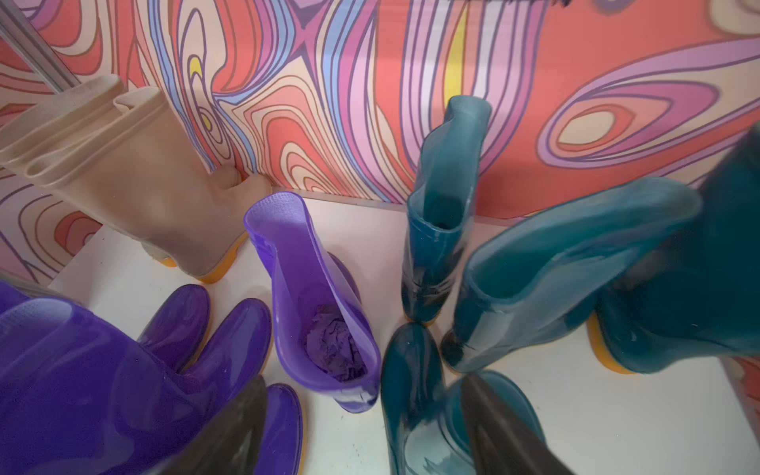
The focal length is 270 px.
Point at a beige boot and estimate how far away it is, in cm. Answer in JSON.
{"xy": [101, 145], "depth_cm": 28.7}
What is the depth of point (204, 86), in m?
0.491
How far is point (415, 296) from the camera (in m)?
0.349
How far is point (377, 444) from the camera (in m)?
0.344
